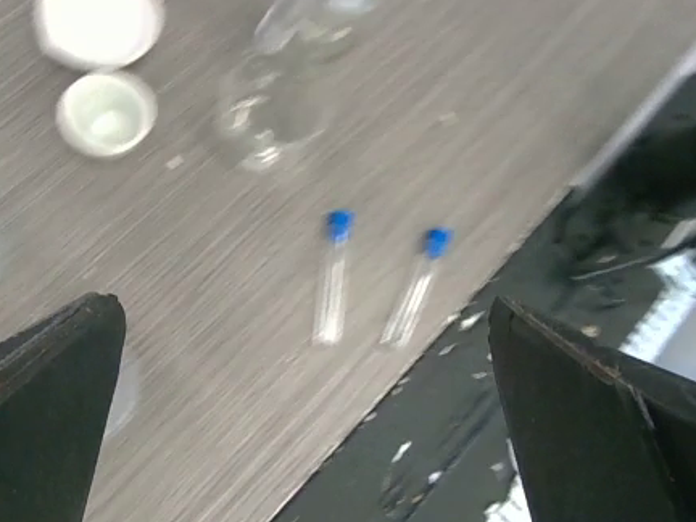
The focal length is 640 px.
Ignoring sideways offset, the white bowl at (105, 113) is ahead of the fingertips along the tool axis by 0.194 meters.
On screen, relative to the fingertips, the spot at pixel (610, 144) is higher.
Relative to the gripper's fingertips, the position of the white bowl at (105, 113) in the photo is higher.
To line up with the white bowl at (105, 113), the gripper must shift left.
